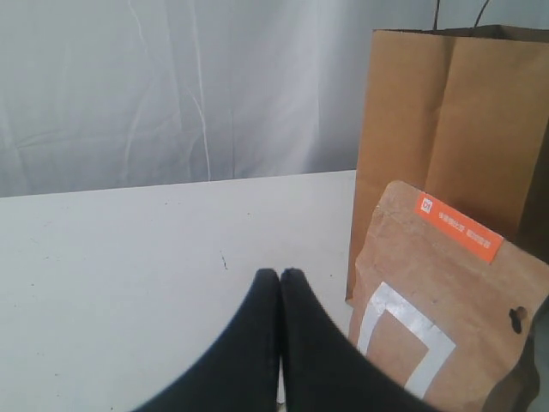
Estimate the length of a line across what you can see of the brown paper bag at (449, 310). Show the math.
Physical span ≈ 12.1 cm
Endpoints: (358, 257), (533, 359)
Span in the image = √((533 − 358)² + (359 − 257)²) = 203 px
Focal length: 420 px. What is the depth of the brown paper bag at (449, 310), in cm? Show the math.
Depth = focal length × physical span ÷ span in the image = 420 × 12.1 ÷ 203 = 25.0 cm
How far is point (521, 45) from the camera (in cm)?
26.0
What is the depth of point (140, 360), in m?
0.367
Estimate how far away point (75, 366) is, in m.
0.361
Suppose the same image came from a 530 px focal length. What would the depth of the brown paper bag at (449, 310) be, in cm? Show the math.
Depth = focal length × physical span ÷ span in the image = 530 × 12.1 ÷ 203 = 31.6 cm
